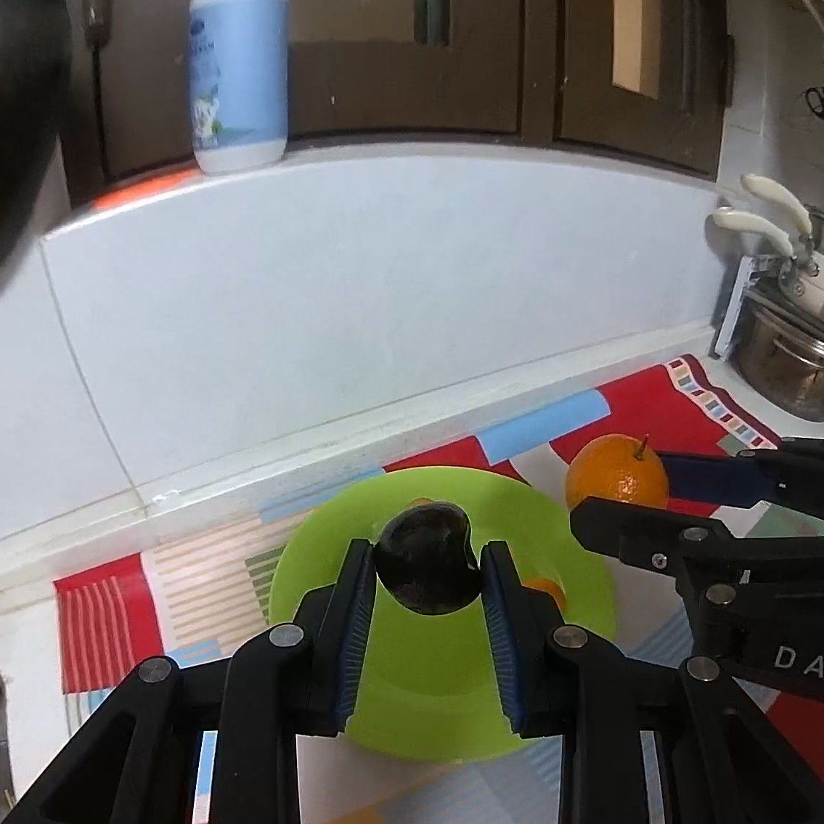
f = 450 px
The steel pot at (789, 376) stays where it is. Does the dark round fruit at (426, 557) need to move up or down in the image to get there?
up

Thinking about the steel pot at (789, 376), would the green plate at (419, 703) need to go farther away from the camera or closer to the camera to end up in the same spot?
farther

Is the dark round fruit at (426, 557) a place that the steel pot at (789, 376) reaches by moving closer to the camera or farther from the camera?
closer

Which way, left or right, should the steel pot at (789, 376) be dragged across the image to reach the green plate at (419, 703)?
left

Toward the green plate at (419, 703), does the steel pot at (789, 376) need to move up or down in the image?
down

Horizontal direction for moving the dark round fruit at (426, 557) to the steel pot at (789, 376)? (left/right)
right

